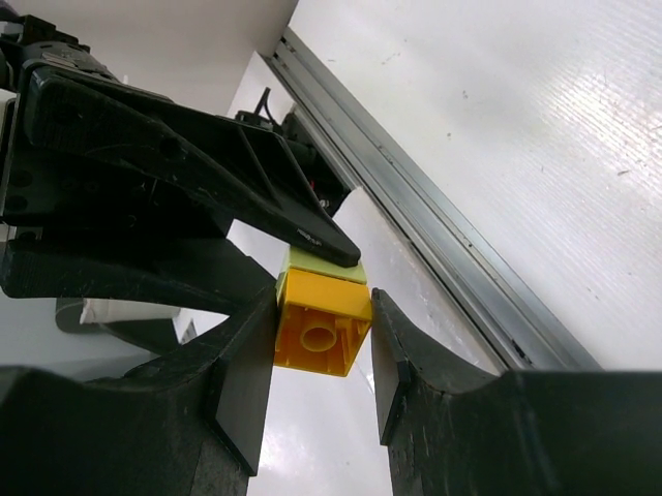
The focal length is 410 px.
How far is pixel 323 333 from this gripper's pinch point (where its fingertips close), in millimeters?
13

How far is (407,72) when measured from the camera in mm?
457

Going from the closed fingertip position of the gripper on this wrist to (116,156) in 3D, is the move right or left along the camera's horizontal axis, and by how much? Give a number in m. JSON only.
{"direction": "left", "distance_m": 0.072}

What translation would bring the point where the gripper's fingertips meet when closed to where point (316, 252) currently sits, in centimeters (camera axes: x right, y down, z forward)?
(-0.4, -1.6, 1.2)

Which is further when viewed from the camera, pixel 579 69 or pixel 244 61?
pixel 244 61

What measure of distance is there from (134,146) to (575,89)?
1.075ft

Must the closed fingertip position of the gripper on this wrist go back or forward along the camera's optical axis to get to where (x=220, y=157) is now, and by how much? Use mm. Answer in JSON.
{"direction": "forward", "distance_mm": 30}

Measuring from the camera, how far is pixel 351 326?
0.481ft

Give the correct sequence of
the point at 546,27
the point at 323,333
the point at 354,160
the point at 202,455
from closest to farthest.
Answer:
the point at 202,455, the point at 323,333, the point at 546,27, the point at 354,160

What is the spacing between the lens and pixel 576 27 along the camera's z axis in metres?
0.322

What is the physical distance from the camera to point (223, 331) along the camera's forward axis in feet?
0.325

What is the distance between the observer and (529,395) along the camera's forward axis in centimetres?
3.3

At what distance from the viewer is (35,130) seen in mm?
125

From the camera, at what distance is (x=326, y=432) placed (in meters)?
0.519

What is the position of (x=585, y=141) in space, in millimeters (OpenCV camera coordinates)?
(190, -81, 311)

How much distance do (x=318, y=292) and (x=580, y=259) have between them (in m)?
0.254

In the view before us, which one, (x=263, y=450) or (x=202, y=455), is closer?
(x=202, y=455)

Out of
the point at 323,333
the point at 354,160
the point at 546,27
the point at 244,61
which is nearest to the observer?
the point at 323,333

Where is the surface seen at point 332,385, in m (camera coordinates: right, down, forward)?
(-0.010, 0.179, 0.516)

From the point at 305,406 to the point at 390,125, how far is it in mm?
385

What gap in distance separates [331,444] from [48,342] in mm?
2573

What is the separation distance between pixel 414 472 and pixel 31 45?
0.919 ft

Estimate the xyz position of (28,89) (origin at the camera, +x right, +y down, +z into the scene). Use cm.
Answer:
(-9.8, -4.9, 12.6)

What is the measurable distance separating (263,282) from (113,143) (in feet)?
0.283

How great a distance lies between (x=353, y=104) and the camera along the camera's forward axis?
20.86 inches

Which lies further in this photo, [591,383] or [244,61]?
[244,61]

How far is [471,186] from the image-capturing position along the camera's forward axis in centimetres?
38.6
